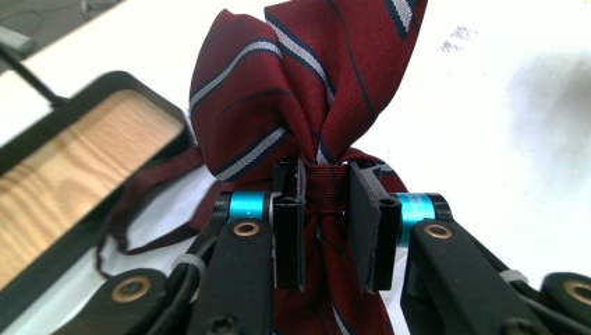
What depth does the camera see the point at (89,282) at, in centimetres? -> 20.3 cm, roughly.
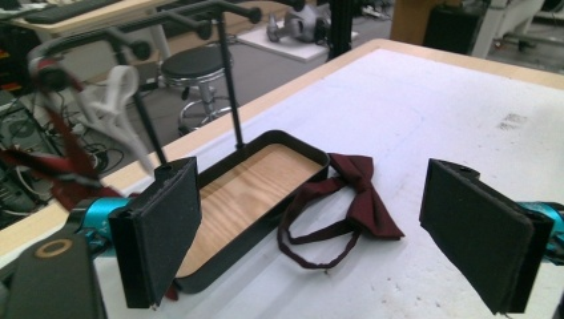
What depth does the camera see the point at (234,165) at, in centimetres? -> 34.8 cm, roughly.
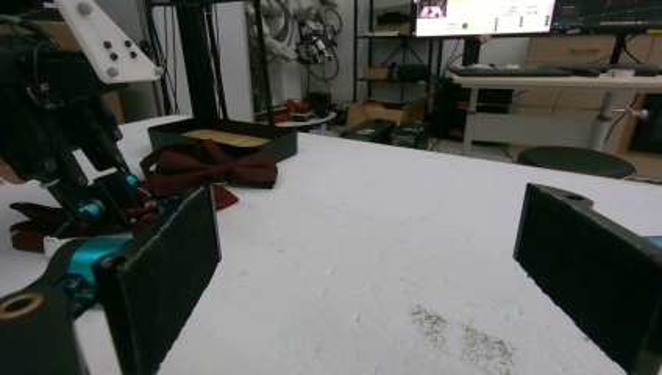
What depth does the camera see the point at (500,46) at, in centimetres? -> 266.9 cm, roughly.
